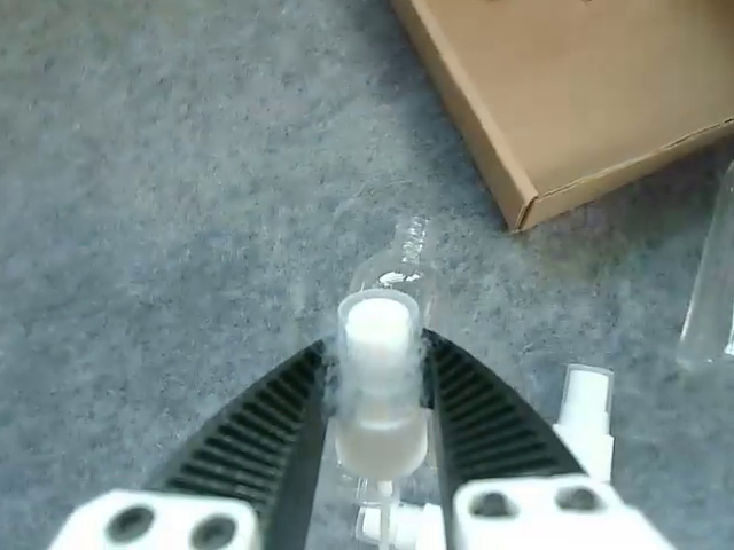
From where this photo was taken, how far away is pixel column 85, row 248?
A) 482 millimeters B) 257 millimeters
B
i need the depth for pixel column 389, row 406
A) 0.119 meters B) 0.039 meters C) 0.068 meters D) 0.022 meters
A
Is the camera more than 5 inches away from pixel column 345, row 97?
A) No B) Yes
B
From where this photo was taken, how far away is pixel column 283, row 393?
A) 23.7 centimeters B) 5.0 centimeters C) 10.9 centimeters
C
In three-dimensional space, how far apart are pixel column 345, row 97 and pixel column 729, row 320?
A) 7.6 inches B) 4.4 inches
A
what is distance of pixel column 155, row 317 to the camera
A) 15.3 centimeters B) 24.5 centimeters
B
